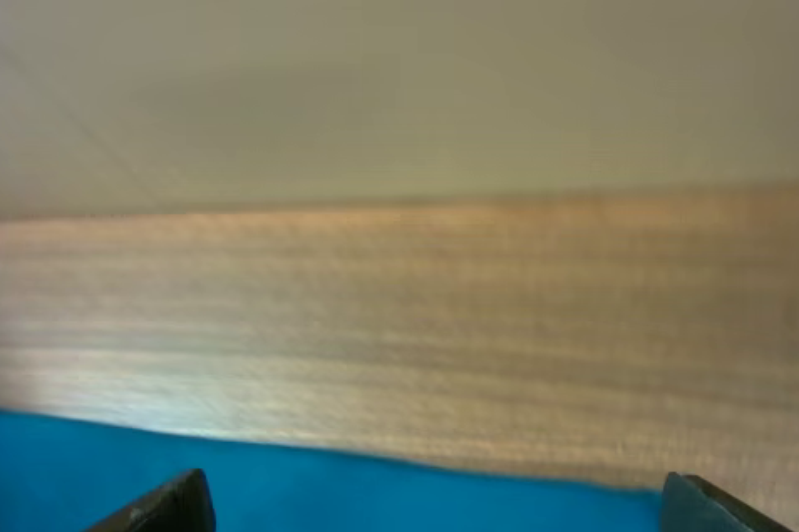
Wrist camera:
Along the approach axis only, how far from the fingertips to the blue garment near (x=347, y=527)? No need to be exact. Tell me briefly.
Close to 11 cm.
If the end effector should aim straight at the blue garment near (x=347, y=527), what in-plane move is needed? No need to be exact. Tell me briefly.
5 cm left and 13 cm down in the tool frame.
